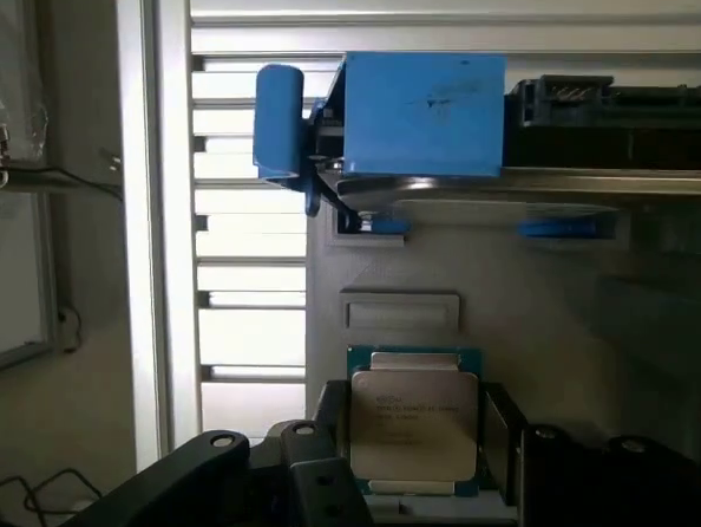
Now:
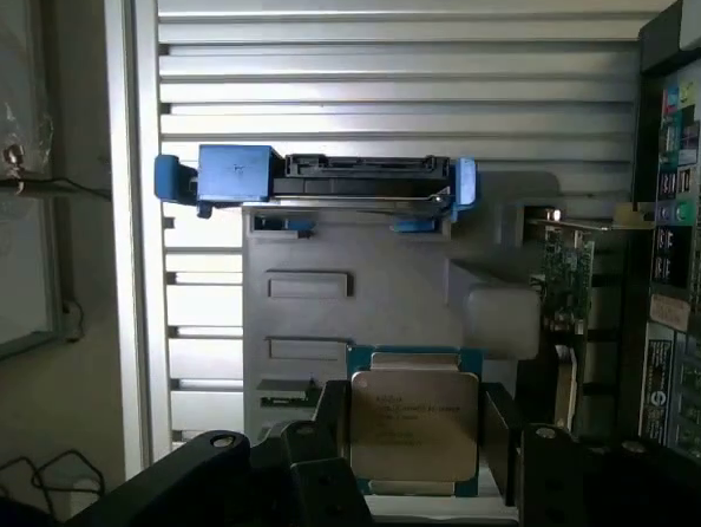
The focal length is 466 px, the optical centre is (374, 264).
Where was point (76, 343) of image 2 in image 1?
[73, 353]
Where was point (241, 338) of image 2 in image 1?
[303, 381]
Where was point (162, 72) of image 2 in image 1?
[194, 13]
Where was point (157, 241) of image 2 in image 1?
[185, 248]
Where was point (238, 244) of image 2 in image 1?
[301, 252]
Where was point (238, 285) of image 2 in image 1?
[301, 309]
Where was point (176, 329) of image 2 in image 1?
[211, 368]
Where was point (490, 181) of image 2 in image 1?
hidden
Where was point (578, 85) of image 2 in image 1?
out of view
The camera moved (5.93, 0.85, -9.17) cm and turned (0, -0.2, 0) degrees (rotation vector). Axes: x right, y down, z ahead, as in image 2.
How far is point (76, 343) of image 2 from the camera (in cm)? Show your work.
Same point in image 1: (73, 353)
Lens distortion: small
Corrected for the turn = (73, 353) rotated by (0, 0.2, 0) degrees = (75, 353)
Shift in y = 353 − 343 = 10 px
Pixels from centre = 353 − 264 = 89 px
Depth = (focal length × move down − pixels from centre × move ahead) / shift = (466 × 0.85 − 89 × (-9.17)) / 10 = (396.1 − (-816.13)) / 10 = 1212.23 / 10 = 121.2 cm
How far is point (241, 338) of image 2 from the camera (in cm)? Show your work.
Same point in image 1: (303, 381)
Lens distortion: small
Corrected for the turn = (303, 381) rotated by (0, 0.2, 0) degrees = (305, 381)
Shift in x = 305 − 241 = 64 px
Pixels from centre = 305 − 374 = -69 px
Depth = (focal length × move right − pixels from centre × move ahead) / shift = (466 × 5.93 − (-69) × (-9.17)) / 64 = (2763.38 − 632.73) / 64 = 2130.65 / 64 = 33.3 cm
